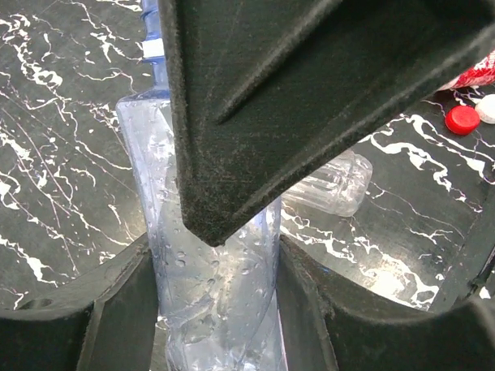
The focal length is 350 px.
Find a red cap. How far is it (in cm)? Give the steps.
Position in the image: (463, 118)
Edge pixels: (449, 130), (475, 109)
Apparent size = sqrt((475 - 449)^2 + (130 - 109)^2) = 33 px
Physical size ≈ 3.6 cm
Depth = focal length * physical size / apparent size = 350 * 3.6 / 33 = 38.2 cm
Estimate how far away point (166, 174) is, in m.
0.111
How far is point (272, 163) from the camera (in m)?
0.081
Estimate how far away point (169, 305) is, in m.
0.130
